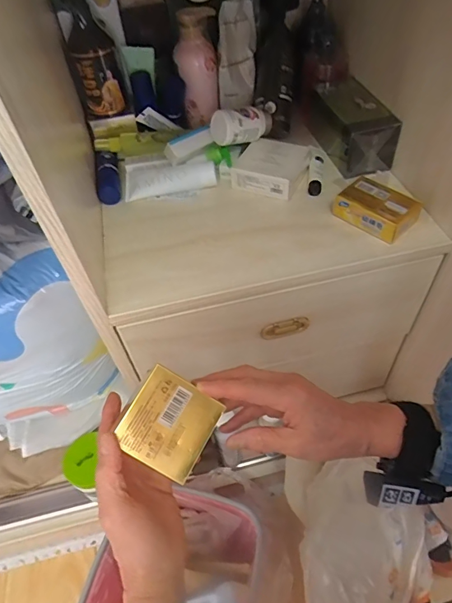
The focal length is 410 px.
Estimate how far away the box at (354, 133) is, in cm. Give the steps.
Edges: (321, 85), (386, 171)
Actual size ≈ 17.6 cm
Size in the image = √((386 − 321)² + (171 − 85)²) = 108 px
Depth = focal length × actual size ÷ size in the image = 410 × 17.6 ÷ 108 = 66.8 cm
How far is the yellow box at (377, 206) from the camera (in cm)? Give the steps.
Edges: (341, 190), (411, 226)
Actual size ≈ 11.0 cm
Size in the image = √((411 − 341)² + (226 − 190)²) = 79 px
Depth = focal length × actual size ÷ size in the image = 410 × 11.0 ÷ 79 = 57.1 cm
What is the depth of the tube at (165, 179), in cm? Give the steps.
Edges: (124, 185), (215, 169)
Actual size ≈ 14.5 cm
Size in the image = √((215 − 124)² + (185 − 169)²) = 92 px
Depth = focal length × actual size ÷ size in the image = 410 × 14.5 ÷ 92 = 64.6 cm
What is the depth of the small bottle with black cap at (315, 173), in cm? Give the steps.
Edges: (316, 155), (314, 196)
Actual size ≈ 6.5 cm
Size in the image = √((316 − 314)² + (196 − 155)²) = 41 px
Depth = focal length × actual size ÷ size in the image = 410 × 6.5 ÷ 41 = 65.0 cm
